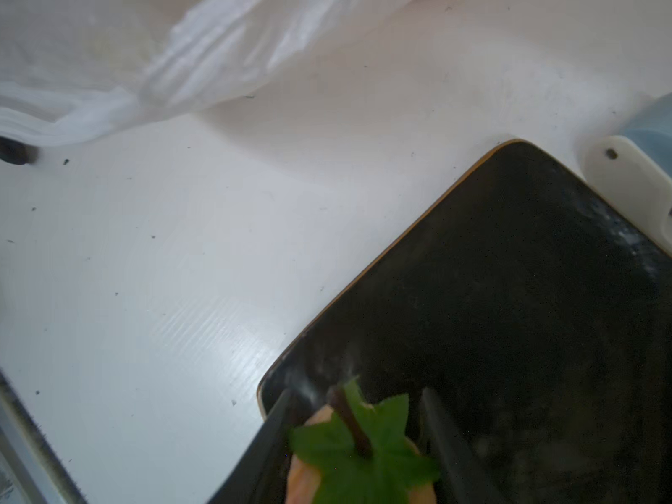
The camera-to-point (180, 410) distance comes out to 19 centimeters.
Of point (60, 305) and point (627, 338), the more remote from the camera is point (60, 305).
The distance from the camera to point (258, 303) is 19 centimeters.
